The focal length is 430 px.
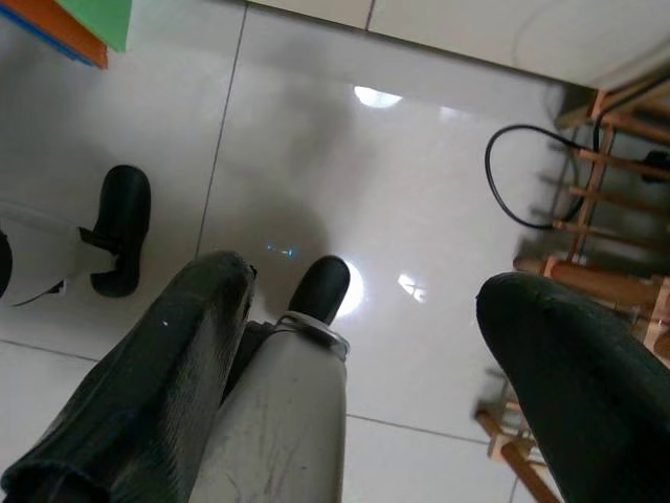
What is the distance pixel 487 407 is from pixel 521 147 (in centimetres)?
40.9

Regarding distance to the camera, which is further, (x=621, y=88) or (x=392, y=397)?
(x=392, y=397)

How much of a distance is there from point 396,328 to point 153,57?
1.783 feet

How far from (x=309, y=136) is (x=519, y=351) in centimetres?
57.8

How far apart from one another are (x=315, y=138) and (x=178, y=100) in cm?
21.0

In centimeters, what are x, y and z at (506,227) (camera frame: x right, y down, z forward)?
(26.9, -3.0, 64.6)

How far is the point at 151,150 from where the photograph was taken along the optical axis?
2.059 ft

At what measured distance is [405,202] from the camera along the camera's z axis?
2.092 ft

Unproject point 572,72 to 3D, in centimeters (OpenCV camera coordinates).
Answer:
(29.5, -21.4, 51.2)

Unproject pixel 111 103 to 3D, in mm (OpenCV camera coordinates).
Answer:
(-325, -213, 619)

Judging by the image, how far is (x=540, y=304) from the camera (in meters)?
0.076

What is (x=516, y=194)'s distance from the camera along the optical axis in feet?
2.105

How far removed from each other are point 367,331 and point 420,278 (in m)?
0.116

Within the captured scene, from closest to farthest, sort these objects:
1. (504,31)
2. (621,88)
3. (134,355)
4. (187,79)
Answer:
(134,355) < (504,31) < (621,88) < (187,79)

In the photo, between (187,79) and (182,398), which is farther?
(187,79)

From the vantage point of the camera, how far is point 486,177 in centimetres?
63.8

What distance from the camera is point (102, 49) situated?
1.951 feet

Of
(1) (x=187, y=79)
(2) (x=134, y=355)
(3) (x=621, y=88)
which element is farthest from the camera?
(1) (x=187, y=79)

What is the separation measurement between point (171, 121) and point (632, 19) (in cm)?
56.6

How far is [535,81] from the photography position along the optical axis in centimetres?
62.7

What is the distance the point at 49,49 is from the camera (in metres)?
0.609

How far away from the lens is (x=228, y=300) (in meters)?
0.083

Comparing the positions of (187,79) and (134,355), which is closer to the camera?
(134,355)
